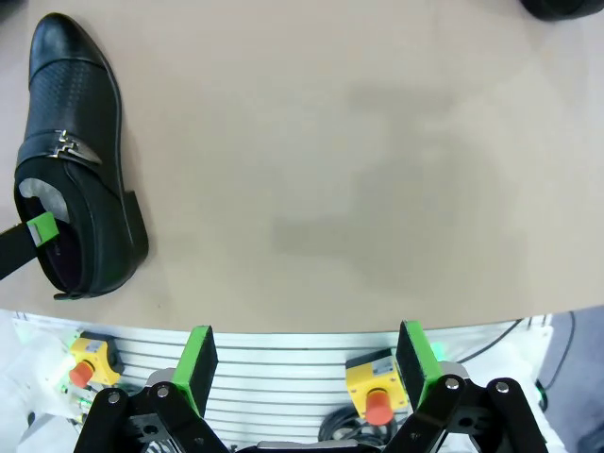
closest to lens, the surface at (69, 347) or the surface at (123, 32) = surface at (123, 32)
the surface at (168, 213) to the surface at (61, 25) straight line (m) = 0.215
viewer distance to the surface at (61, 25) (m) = 0.214
